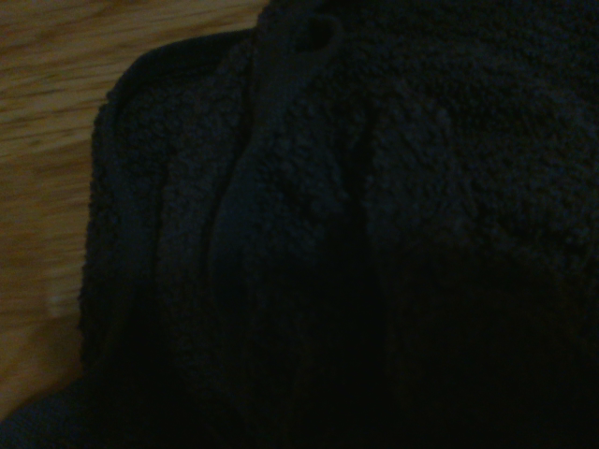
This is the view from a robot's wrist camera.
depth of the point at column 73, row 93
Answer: 17.6 cm
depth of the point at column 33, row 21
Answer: 17.9 cm
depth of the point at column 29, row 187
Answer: 17.3 cm
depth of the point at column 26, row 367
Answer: 16.7 cm
